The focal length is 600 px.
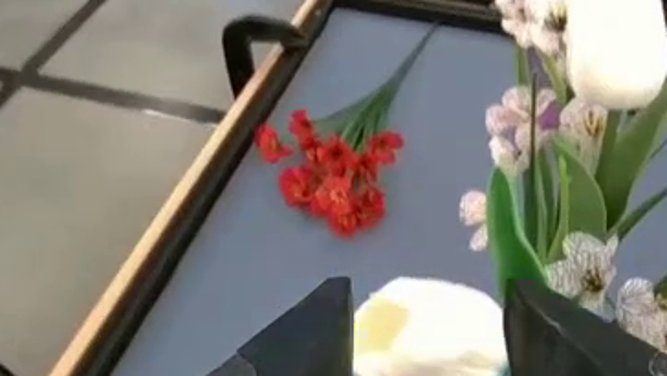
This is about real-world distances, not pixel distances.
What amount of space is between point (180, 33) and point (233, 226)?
182.9cm

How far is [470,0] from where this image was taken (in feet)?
2.42

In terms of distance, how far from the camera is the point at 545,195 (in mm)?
241

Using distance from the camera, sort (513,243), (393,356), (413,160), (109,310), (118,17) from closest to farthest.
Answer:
(393,356)
(513,243)
(109,310)
(413,160)
(118,17)

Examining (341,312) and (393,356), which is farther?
(393,356)

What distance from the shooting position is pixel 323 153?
530 millimetres

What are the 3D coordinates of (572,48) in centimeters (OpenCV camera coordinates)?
(7.9, -4.6, 19.2)

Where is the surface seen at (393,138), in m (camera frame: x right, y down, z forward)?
(0.054, -0.044, 0.527)

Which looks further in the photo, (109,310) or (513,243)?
(109,310)

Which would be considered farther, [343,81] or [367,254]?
[343,81]

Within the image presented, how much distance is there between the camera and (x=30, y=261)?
1.58 m

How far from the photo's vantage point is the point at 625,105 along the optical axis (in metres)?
0.19

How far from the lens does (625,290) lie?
0.585ft

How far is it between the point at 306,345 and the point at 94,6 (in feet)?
8.38

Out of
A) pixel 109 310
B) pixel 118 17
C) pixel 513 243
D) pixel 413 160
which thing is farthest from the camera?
pixel 118 17

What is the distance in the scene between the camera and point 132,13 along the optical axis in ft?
7.56

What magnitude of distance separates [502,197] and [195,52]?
6.828 ft

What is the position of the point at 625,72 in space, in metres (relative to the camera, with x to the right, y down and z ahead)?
(0.092, -0.037, 0.182)

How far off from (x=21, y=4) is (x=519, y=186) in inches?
101.79

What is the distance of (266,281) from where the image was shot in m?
0.50

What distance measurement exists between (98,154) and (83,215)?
233mm

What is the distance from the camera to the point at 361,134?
0.58m

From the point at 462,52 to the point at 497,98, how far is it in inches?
3.42
